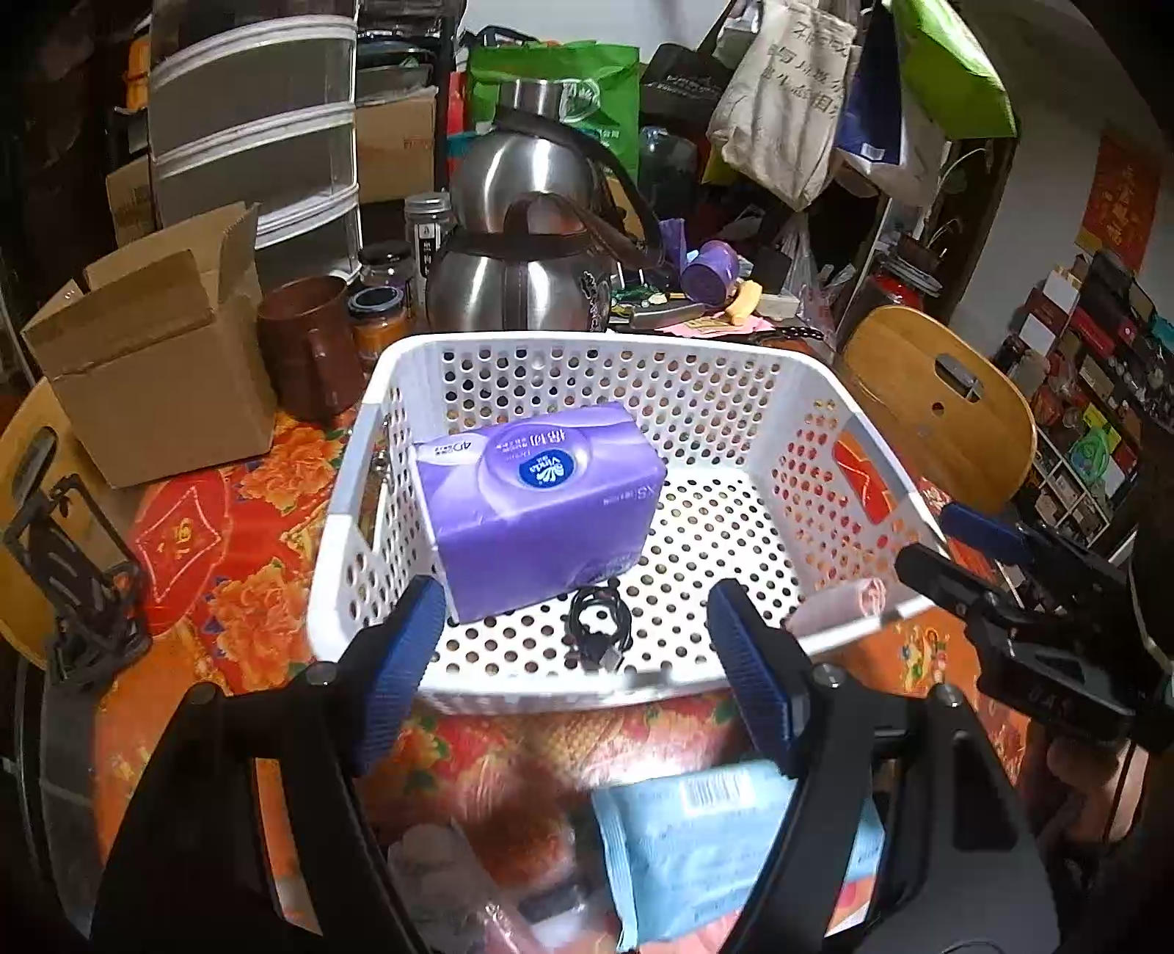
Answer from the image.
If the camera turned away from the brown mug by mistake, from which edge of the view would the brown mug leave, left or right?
Left
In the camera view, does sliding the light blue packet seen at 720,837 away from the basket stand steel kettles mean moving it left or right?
Right
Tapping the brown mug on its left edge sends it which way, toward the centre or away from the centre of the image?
Toward the centre
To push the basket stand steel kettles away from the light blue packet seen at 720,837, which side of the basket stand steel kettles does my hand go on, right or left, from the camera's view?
Right
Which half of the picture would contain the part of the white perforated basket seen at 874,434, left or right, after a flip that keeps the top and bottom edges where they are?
Left
